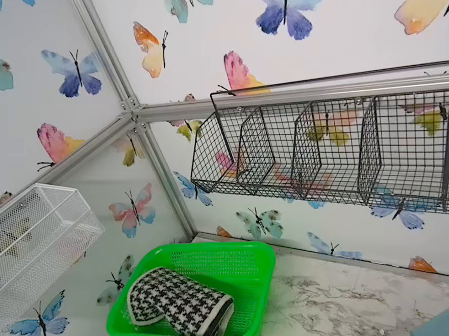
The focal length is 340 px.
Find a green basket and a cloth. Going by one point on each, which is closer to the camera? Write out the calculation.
Green basket: pixel (231, 266), depth ≈ 87.0 cm
Cloth: pixel (166, 296), depth ≈ 76.1 cm
Comparison: 76.1 < 87.0
Closer: cloth
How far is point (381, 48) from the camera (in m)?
0.542
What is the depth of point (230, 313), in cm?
74.8
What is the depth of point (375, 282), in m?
0.759
